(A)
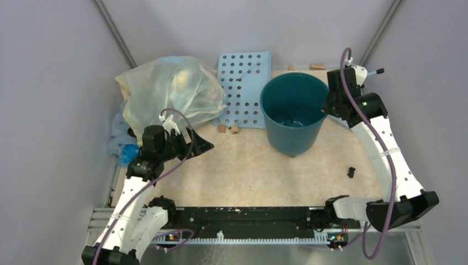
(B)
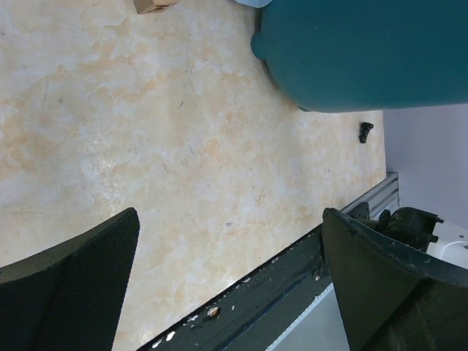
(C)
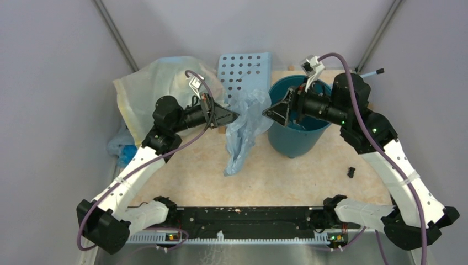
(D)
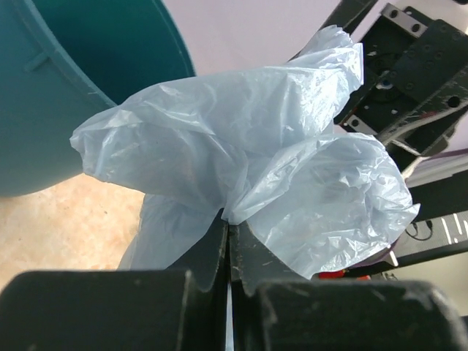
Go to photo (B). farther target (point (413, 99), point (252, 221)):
Point (252, 221)
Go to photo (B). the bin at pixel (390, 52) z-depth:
30.0 cm
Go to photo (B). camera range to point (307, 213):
52.6 cm
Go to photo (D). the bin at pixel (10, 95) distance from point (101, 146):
17.5 cm
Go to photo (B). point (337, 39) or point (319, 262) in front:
Point (337, 39)
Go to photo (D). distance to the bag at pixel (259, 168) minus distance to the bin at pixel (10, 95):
-11.1 cm
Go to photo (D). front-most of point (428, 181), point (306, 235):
Point (306, 235)
